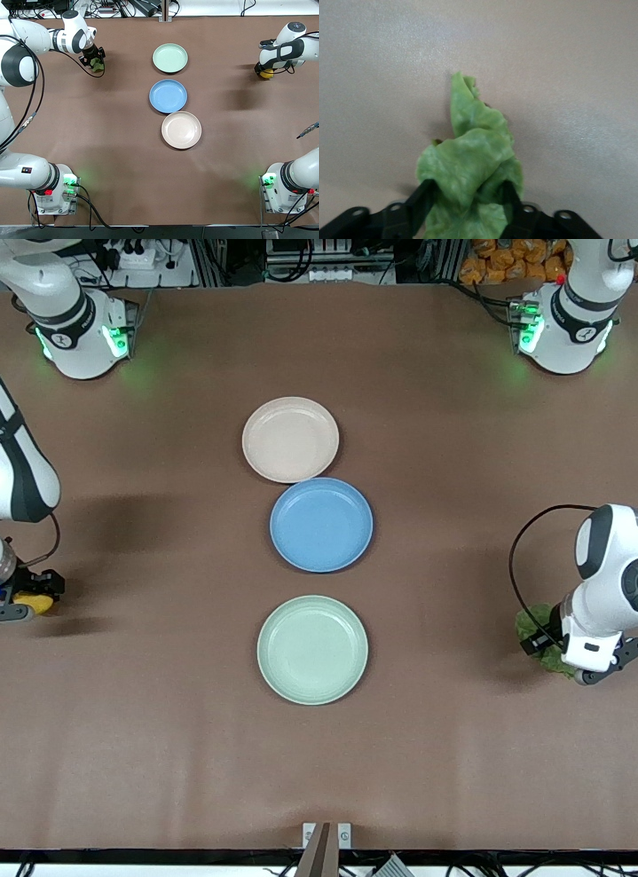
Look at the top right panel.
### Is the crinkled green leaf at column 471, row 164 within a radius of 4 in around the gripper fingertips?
yes

